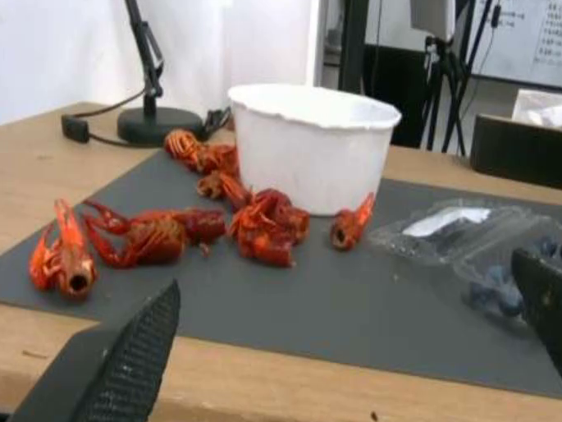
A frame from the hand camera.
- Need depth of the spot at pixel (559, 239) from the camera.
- The camera is 42.1 centimeters from the spot at pixel (559, 239).
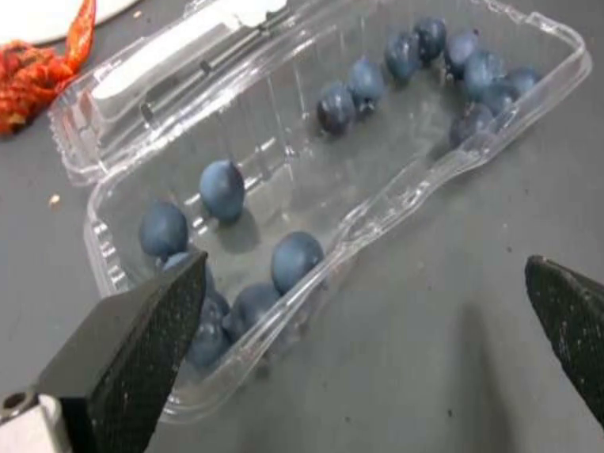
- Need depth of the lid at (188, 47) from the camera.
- The camera is 20.2 centimeters from the lid at (188, 47).
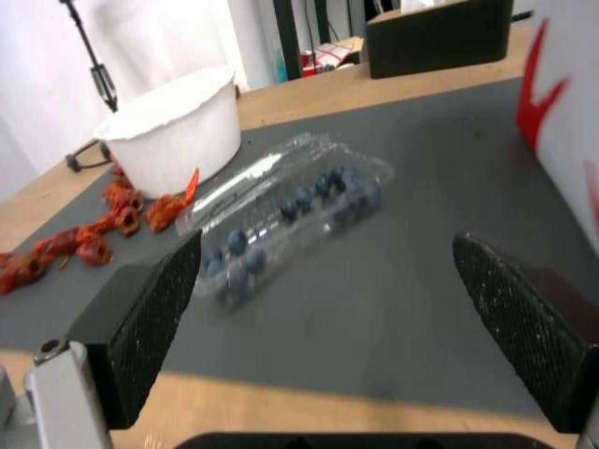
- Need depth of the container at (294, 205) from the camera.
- The camera is 33.2 centimeters from the container at (294, 205).
